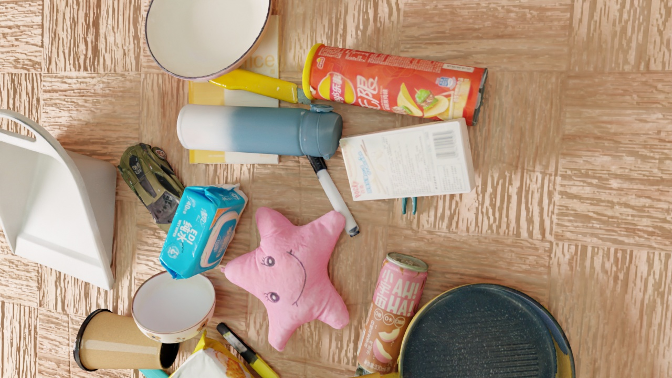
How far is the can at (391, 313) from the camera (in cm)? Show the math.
Edges: (407, 254), (372, 373)
Actual size across the view ≈ 15.7 cm
Size in pixels = √((407 - 372)² + (373 - 254)²) = 124 px
Focal length ≈ 480 px
Distance from the camera = focal length × actual size / size in pixels = 480 × 15.7 / 124 = 60.8 cm
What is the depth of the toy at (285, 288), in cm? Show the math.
Edges: (277, 211), (277, 351)
Actual size across the view ≈ 18.7 cm
Size in pixels = 351 - 211 = 140 px
Distance from the camera = focal length × actual size / size in pixels = 480 × 18.7 / 140 = 64.1 cm
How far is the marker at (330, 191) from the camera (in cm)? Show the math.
Edges: (314, 156), (355, 235)
Actual size across the view ≈ 12.0 cm
Size in pixels = √((355 - 314)² + (235 - 156)²) = 89 px
Distance from the camera = focal length × actual size / size in pixels = 480 × 12.0 / 89 = 64.7 cm
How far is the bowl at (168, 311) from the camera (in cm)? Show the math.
Edges: (131, 306), (215, 306)
Actual size across the view ≈ 12.1 cm
Size in pixels = 215 - 131 = 84 px
Distance from the camera = focal length × actual size / size in pixels = 480 × 12.1 / 84 = 69.1 cm
